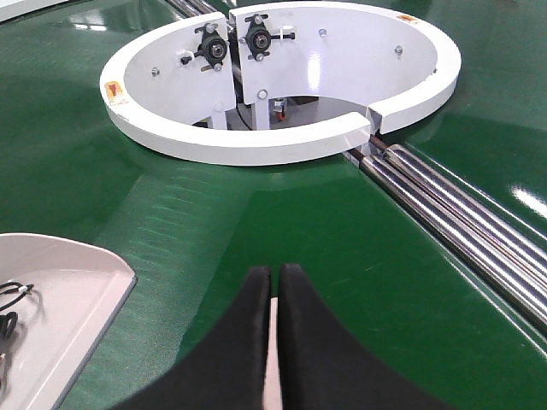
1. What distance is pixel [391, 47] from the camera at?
0.927 meters.
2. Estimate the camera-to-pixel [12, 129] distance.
0.692 meters.
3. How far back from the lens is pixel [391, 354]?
0.368 meters.
